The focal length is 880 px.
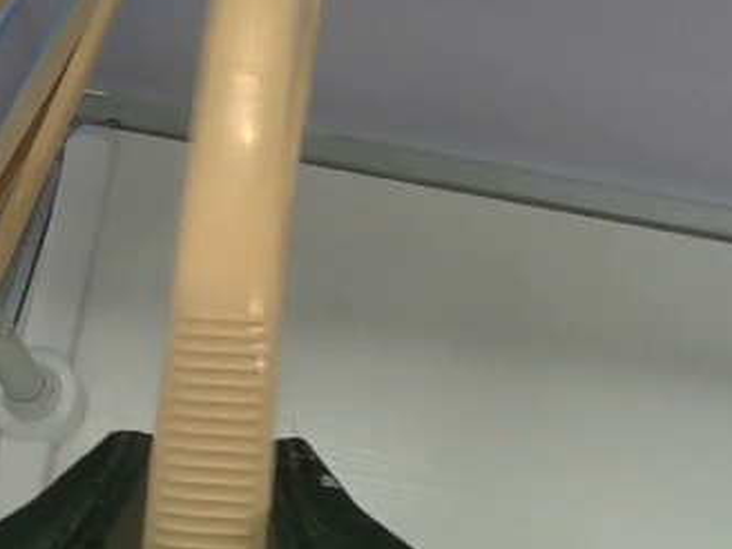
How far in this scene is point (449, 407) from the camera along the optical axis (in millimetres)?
562

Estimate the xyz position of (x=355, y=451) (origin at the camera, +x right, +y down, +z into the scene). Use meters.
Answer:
(-0.007, 0.111, 0.542)

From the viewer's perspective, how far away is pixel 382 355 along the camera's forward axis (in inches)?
22.47

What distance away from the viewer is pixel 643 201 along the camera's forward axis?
64.1 cm

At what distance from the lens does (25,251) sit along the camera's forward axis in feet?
1.837

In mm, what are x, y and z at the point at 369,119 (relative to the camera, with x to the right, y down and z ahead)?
(1, -105, 616)

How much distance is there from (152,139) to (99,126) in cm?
4.1

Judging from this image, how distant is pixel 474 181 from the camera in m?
0.633

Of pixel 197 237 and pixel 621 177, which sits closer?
pixel 197 237

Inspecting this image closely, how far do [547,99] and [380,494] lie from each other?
265 millimetres

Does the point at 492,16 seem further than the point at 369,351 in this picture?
No

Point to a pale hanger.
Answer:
[242, 251]

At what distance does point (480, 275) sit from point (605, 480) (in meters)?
0.153

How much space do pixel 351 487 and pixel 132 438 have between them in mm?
416

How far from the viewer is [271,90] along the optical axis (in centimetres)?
12.4

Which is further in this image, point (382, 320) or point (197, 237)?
point (382, 320)

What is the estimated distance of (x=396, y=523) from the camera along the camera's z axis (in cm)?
52.7

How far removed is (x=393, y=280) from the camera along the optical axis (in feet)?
1.950
